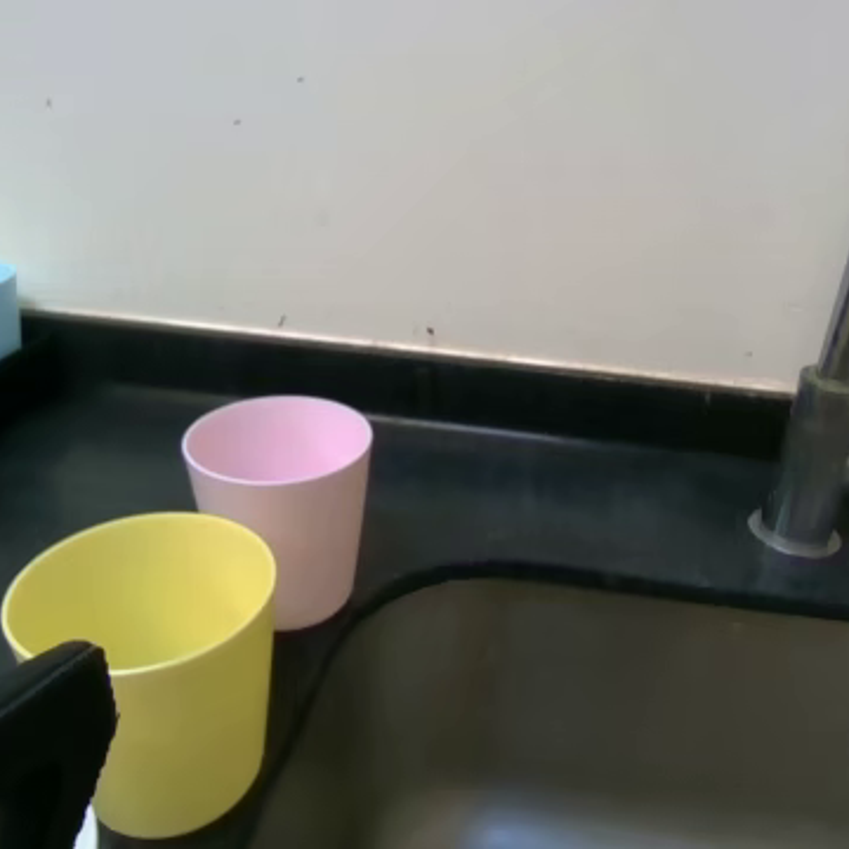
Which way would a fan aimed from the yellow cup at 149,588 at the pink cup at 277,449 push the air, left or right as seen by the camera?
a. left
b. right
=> b
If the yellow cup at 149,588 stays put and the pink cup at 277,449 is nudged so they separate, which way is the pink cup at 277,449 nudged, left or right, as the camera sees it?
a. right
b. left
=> a
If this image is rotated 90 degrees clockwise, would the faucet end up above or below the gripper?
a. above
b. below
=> b
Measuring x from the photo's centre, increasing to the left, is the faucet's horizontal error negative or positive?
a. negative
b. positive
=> a
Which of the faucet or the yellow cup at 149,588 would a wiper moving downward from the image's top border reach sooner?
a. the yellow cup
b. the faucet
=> b
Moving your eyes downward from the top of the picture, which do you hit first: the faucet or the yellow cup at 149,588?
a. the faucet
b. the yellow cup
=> a
